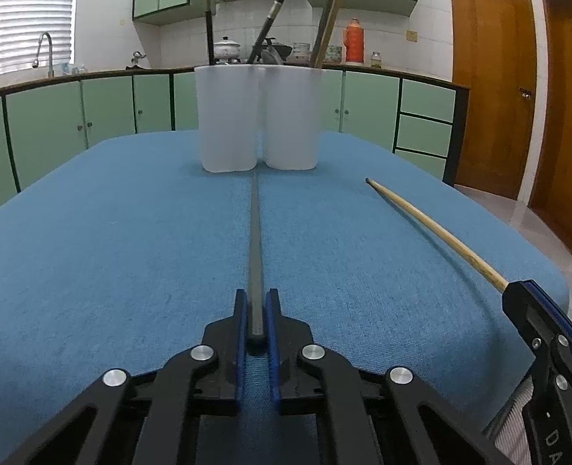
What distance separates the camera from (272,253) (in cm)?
17.5

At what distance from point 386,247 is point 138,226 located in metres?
0.180

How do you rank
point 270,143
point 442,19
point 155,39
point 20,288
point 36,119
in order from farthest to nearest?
1. point 155,39
2. point 442,19
3. point 36,119
4. point 270,143
5. point 20,288

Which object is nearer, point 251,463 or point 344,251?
point 251,463

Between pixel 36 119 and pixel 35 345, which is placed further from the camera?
pixel 36 119

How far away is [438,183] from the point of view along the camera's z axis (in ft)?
1.111

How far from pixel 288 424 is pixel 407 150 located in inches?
72.86

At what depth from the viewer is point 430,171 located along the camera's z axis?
166.4 centimetres

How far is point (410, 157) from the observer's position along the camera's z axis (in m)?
1.670

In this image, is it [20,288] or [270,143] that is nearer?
[20,288]

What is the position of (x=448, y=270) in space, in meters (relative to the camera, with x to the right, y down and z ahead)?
(0.110, 0.026, 0.168)

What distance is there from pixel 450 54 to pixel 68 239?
2.516 meters

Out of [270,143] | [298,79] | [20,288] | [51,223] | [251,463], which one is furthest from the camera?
[270,143]

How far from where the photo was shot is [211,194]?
25.0 cm

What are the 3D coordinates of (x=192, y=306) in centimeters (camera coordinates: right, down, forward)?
(-4.4, 3.6, 12.8)

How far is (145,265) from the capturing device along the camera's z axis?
152 millimetres

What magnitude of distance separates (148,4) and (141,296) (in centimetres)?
268.1

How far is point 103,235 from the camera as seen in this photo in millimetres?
175

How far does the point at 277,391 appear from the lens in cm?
6.8

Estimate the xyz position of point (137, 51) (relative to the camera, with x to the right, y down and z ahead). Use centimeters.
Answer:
(-130.4, -164.9, 192.0)

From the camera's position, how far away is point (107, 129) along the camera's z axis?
1371 mm

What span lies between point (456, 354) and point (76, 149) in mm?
1691

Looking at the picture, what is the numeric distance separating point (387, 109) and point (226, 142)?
1601 millimetres
